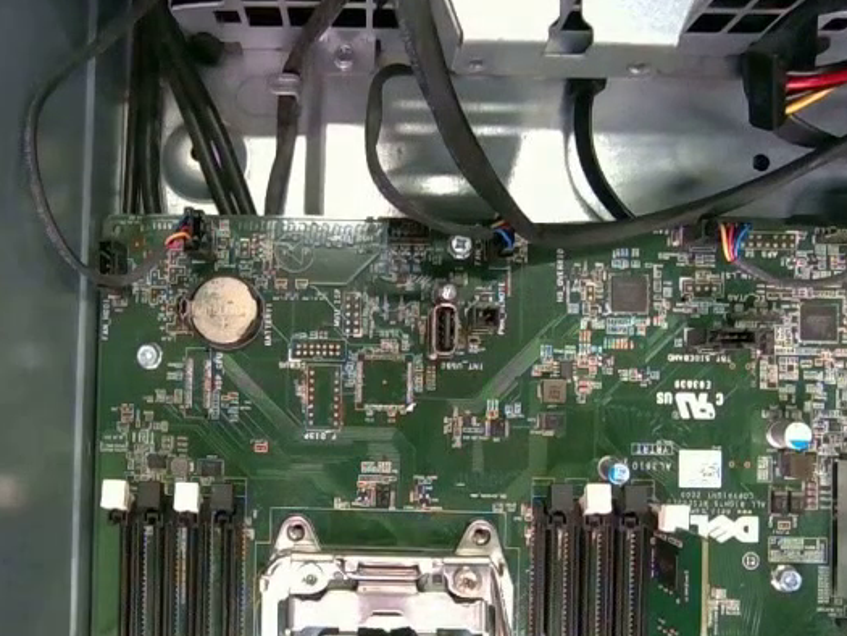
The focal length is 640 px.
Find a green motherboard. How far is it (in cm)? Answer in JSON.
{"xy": [394, 384], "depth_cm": 19.4}
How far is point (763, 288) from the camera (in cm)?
19.3
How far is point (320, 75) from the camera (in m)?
0.210
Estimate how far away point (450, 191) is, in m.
0.208
